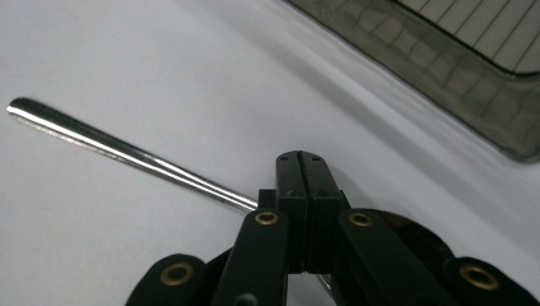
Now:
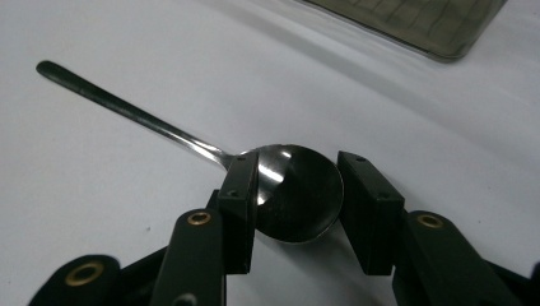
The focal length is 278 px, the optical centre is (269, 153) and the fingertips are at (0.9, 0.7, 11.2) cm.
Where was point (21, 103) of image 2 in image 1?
out of view
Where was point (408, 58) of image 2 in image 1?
[481, 150]
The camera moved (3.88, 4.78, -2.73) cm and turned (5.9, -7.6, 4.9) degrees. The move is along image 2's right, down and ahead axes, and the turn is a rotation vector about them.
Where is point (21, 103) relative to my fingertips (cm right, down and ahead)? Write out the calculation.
In image 1: out of view, so can't triangulate
Estimated depth ~ 15.1 cm
Right of the camera ~ -13.7 cm
Down from the camera ~ -2.7 cm
Offset = (right, down, depth) - fingertips = (-13.7, -2.7, 15.1) - (0.9, 0.7, 11.2) = (-14.6, -3.4, 3.9) cm
Would the fingertips close on that exact spot? no
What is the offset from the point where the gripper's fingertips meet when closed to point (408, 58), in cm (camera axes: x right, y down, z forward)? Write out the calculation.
In image 1: (481, 150)
Lens distortion: small
Corrected for the turn = (481, 150) rotated by (-5.9, 7.6, -4.9) degrees = (547, 158)
Shift in x = 547 - 408 = 139 px
Pixels from centre = 547 - 269 = 278 px
Depth = (focal length * move right - pixels from centre * move ahead) / shift = (278 * 3.88 - 278 * (-2.73)) / 139 = (1078.64 - (-758.94)) / 139 = 1837.58 / 139 = 13.2 cm
Right of the camera = (x - centre x) * depth / focal length = (408 - 269) * 13.2 / 278 = 6.6 cm
Down from the camera = (y - centre y) * depth / focal length = (58 - 153) * 13.2 / 278 = -4.5 cm
Offset = (right, down, depth) - fingertips = (6.6, -4.5, 13.2) - (0.9, 0.7, 11.2) = (5.7, -5.2, 2.0) cm
Would the fingertips close on that exact spot? no
